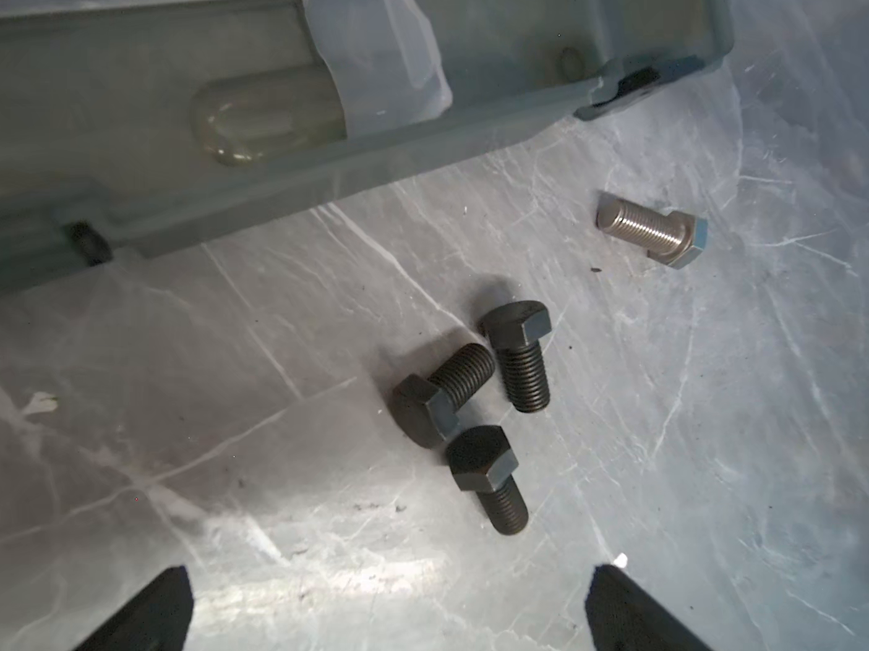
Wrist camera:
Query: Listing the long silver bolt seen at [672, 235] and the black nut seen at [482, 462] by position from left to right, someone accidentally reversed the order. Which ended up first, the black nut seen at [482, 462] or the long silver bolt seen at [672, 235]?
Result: the long silver bolt
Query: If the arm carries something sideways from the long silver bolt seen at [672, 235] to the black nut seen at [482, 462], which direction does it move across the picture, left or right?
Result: left
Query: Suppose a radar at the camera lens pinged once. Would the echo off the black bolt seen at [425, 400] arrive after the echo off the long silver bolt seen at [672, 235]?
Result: no
